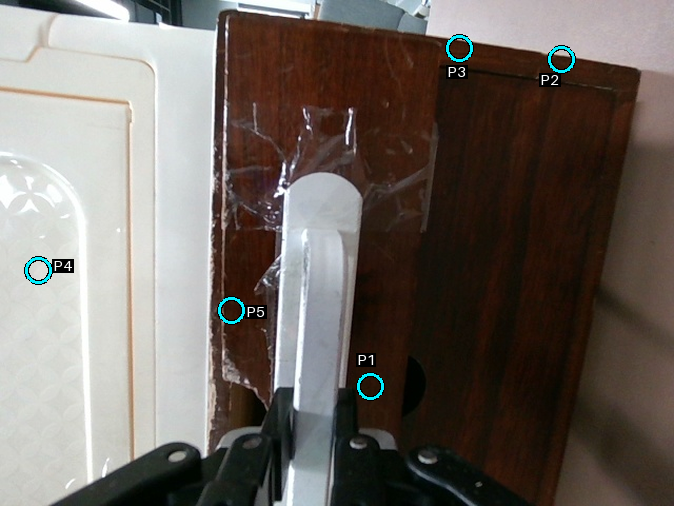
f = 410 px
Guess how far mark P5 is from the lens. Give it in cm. About 16.8 cm.
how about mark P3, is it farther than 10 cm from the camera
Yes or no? Yes.
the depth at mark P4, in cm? About 20.1 cm.
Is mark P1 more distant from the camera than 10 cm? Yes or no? Yes.
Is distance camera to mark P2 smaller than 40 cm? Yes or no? Yes.
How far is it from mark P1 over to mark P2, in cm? About 17.9 cm.
